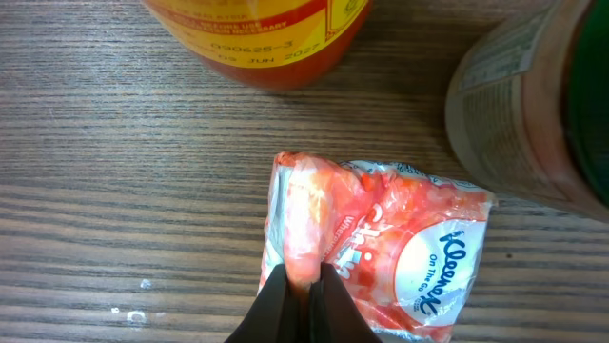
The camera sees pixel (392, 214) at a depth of 3.7 inches.
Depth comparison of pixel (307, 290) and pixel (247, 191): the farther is pixel (247, 191).
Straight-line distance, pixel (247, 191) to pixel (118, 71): 2.8 inches.
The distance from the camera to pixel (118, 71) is 4.9 inches.
